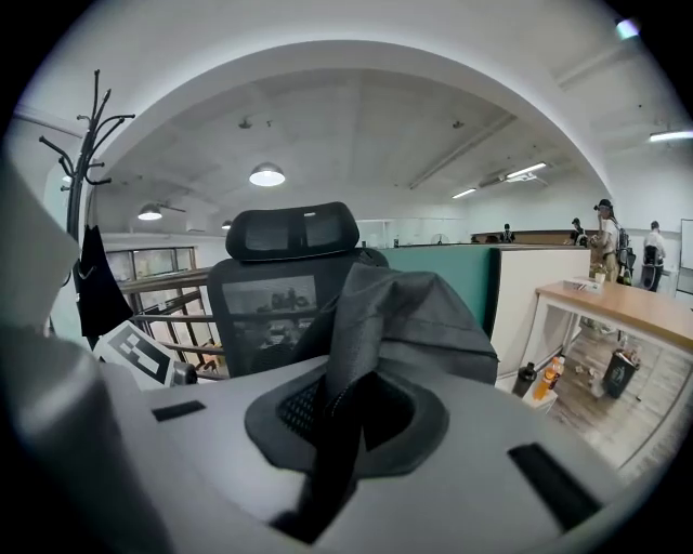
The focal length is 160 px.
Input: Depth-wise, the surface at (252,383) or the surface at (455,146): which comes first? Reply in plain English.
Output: Of the surface at (252,383) and the surface at (455,146), the camera is closer to the surface at (252,383).
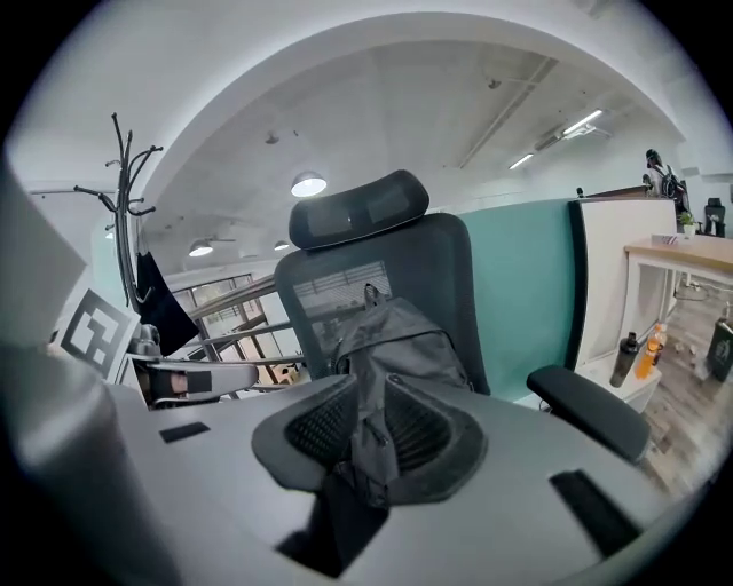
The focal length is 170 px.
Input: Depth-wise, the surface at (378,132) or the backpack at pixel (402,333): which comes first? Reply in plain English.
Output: Of the surface at (378,132) and the backpack at pixel (402,333), the camera is closer to the backpack at pixel (402,333).
